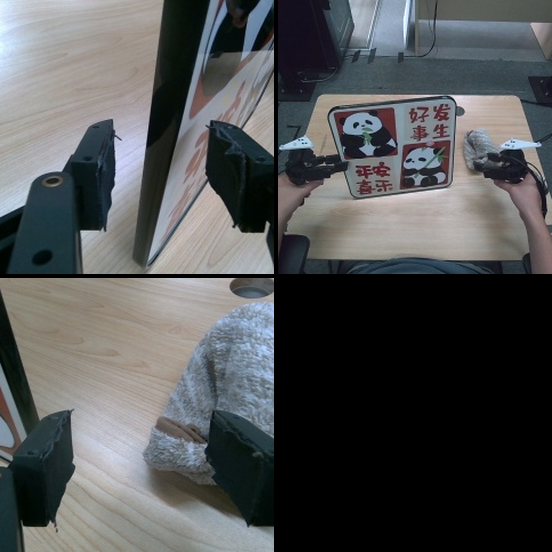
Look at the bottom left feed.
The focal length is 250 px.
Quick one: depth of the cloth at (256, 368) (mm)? 142
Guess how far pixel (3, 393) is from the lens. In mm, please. 154
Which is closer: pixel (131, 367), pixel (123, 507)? pixel (123, 507)
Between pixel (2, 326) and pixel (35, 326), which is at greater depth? pixel (35, 326)
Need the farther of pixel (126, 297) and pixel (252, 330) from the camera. pixel (126, 297)
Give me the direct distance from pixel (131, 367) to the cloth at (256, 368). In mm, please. 133
